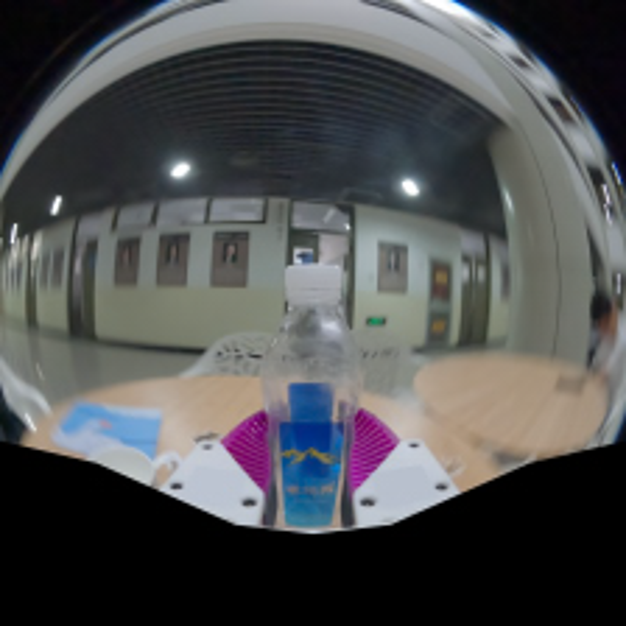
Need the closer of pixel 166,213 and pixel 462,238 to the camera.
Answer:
Pixel 166,213
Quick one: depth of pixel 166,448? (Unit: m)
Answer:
0.45m
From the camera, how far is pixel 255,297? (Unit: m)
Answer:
4.17m
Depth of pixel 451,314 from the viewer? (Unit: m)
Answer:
5.13m
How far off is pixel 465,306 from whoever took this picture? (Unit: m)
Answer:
5.18m
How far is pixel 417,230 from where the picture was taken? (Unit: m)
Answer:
4.68m
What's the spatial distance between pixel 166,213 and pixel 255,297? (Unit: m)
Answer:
2.29m
